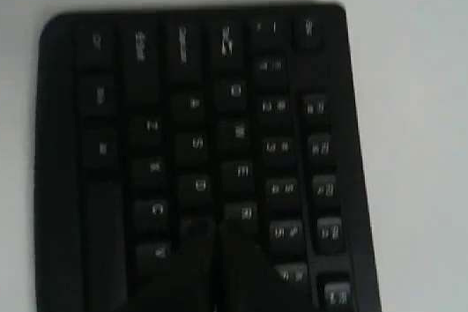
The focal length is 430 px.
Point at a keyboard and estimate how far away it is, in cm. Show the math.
Position in the image: (178, 115)
Opposite edges: (34, 179), (362, 172)
Size in the image = sqrt((362 - 34)**2 + (179 - 172)**2) = 328 px
Actual size ~ 14.3 cm
Distance from the camera = focal length * actual size / size in the image = 430 * 14.3 / 328 = 18.7 cm
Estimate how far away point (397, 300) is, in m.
0.208
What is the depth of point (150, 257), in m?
0.180
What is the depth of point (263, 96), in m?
0.191
